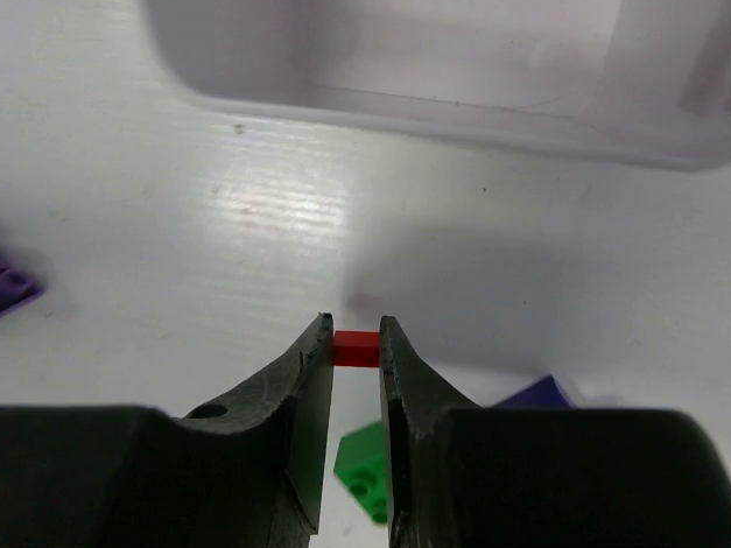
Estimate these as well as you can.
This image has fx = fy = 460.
Query: How big is the depth gap between the small red lego at (x=357, y=349) and the point at (x=289, y=367)?
Result: ~3.8 cm
Query: Estimate depth: the point at (x=9, y=213).
Result: ~16.6 cm
Query: distance from the white tray at (x=342, y=97) to the small red lego at (x=357, y=349)?
Result: ~7.6 cm
Query: Could you estimate how far the white tray at (x=342, y=97) is from the camera?
Result: ~13.7 cm
Query: Which is the more distant of the point at (x=698, y=497) and the point at (x=364, y=306)?
Result: the point at (x=364, y=306)
Query: Not the pixel distance, the real one: how far is the point at (x=289, y=367) from the point at (x=603, y=412)?
Result: ~7.5 cm
